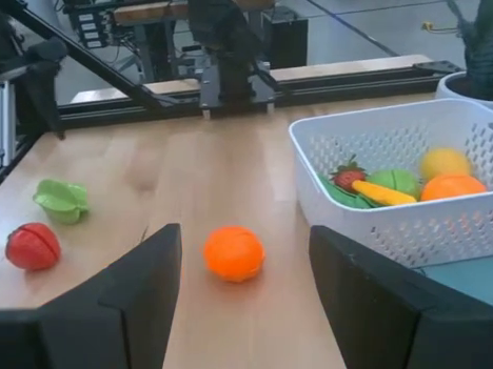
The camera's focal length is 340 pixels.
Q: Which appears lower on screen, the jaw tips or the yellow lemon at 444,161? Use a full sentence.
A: In the frame, the jaw tips appear lower than the yellow lemon at 444,161.
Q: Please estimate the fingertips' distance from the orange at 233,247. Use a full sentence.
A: Measured from the fingertips, the orange at 233,247 is 18.6 centimetres away.
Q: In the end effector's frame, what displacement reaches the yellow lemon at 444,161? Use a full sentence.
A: Move the gripper 22.0 centimetres right, 4.2 centimetres down and 23.7 centimetres forward.
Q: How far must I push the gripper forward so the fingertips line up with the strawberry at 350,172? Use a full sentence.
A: In the pointing direction, the distance still to close between the jaws and the strawberry at 350,172 is 24.5 centimetres.
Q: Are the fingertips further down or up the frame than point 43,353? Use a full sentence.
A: The fingertips are further up in the frame.
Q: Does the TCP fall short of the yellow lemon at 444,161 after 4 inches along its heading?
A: yes
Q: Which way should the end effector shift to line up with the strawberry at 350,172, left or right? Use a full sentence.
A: The lateral correction needed for the strawberry at 350,172 is to the right.
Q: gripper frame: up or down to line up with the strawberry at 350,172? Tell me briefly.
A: Shift down.
